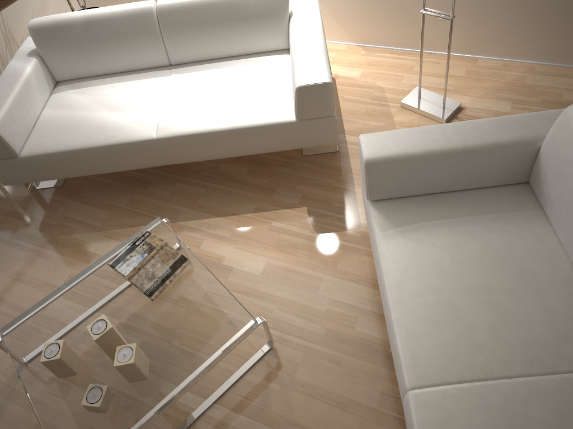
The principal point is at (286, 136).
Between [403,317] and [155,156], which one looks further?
[155,156]

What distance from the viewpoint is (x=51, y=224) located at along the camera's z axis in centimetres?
258

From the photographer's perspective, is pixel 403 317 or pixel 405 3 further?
pixel 405 3

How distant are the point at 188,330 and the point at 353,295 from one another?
693mm

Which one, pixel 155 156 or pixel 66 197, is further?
pixel 66 197

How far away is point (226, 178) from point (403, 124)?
1.03 m

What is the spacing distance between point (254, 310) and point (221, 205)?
621 mm

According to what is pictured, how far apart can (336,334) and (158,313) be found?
27.2 inches

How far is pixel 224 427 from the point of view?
5.71ft

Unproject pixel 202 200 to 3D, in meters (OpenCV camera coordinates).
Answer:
(-0.44, 0.33, 2.55)

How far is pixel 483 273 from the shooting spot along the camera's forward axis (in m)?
1.59

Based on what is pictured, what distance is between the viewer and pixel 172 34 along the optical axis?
2696 mm

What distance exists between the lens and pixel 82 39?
8.90 feet

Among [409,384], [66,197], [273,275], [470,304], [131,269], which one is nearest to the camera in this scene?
[409,384]

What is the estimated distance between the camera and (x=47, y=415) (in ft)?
5.29

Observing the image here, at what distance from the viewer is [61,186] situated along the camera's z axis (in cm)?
278

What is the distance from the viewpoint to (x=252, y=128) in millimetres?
2349

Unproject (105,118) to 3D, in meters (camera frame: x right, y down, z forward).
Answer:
(-0.93, -0.09, 2.52)

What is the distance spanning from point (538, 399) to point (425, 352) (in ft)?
1.00

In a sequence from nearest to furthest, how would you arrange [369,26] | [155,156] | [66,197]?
[155,156] → [66,197] → [369,26]

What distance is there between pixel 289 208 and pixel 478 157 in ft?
3.22

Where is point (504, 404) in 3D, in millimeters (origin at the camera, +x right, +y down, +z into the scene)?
(584, 720, 1313)

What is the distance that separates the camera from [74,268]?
235 centimetres
